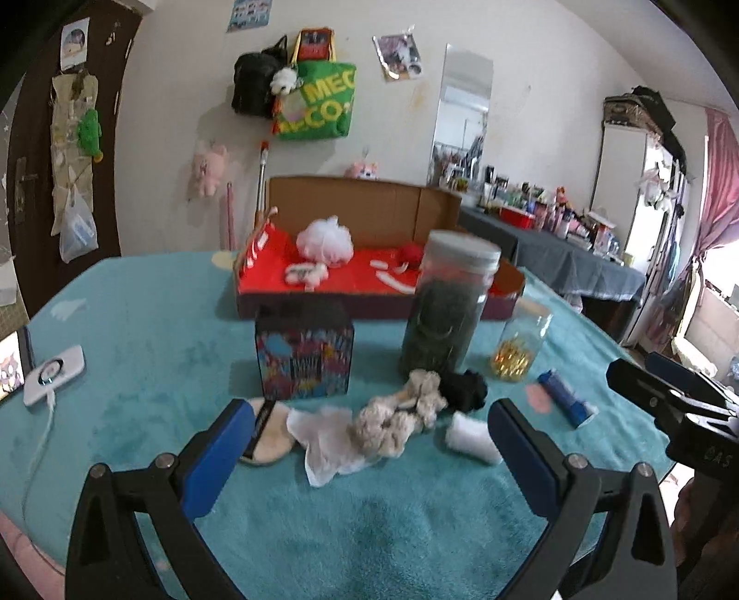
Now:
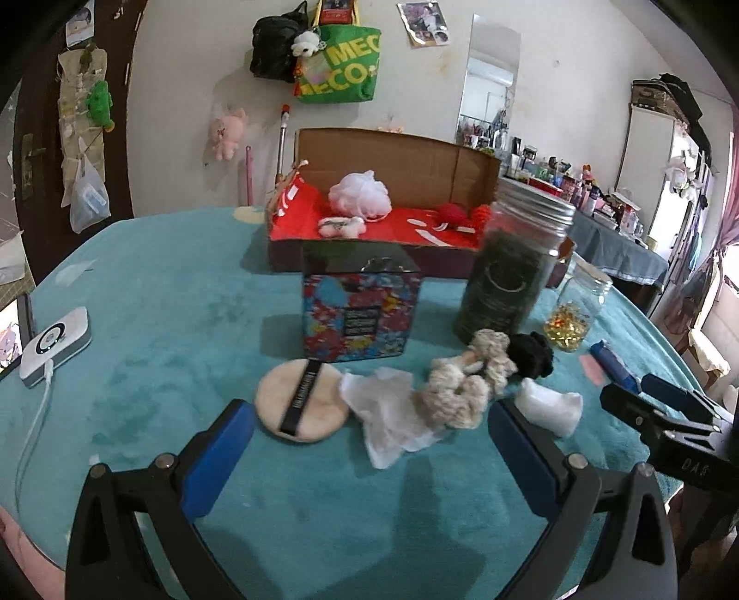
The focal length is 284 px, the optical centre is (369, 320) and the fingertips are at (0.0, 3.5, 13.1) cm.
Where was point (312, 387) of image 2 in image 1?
[266, 421]
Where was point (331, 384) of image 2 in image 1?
[281, 418]
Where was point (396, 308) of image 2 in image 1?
[333, 356]
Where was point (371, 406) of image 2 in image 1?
[310, 437]
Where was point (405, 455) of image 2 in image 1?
[339, 477]
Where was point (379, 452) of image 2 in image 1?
[317, 474]
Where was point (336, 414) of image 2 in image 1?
[284, 442]
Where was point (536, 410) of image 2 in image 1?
[462, 440]
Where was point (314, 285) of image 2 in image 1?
[263, 340]
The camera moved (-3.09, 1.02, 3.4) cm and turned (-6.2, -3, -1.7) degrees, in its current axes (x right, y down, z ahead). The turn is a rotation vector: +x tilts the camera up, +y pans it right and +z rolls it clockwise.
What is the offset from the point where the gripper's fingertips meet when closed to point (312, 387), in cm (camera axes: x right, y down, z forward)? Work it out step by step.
Match in image 1: (266, 421)
Lens distortion: too large to triangulate
Depth ≈ 15.0 cm
Right of the camera ≈ -3.1 cm
Down from the camera ≈ 3.7 cm
Offset = (right, down, depth) - fingertips = (-3.1, 3.7, 15.0) - (0.0, 3.5, 13.1) = (-3.1, 0.2, 1.9) cm
Between the fingers? no
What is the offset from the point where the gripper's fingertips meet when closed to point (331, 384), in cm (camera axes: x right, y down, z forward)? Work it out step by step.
Match in image 1: (281, 418)
Lens distortion: too large to triangulate
Depth ≈ 15.4 cm
Right of the camera = (x - centre x) * depth / focal length = (331 - 369) * 15.4 / 284 = -2.1 cm
Down from the camera = (y - centre y) * depth / focal length = (384 - 320) * 15.4 / 284 = 3.5 cm
Offset = (right, down, depth) - fingertips = (-2.1, 3.5, 15.4) - (0.0, 3.5, 13.1) = (-2.1, 0.0, 2.3) cm
Between the fingers? no
